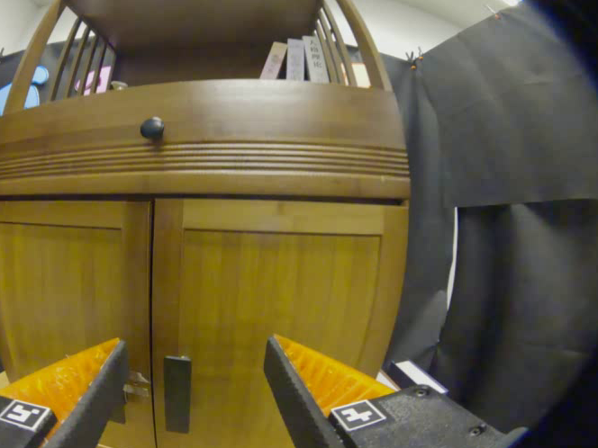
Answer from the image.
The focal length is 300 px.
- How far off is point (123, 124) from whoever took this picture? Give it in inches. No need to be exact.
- roughly 10 inches
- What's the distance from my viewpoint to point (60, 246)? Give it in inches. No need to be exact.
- roughly 9 inches
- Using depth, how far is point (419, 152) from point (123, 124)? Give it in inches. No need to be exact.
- roughly 43 inches
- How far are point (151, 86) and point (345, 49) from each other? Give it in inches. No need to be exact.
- roughly 15 inches
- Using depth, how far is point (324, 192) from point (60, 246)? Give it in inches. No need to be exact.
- roughly 11 inches
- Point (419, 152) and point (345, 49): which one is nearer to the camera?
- point (345, 49)
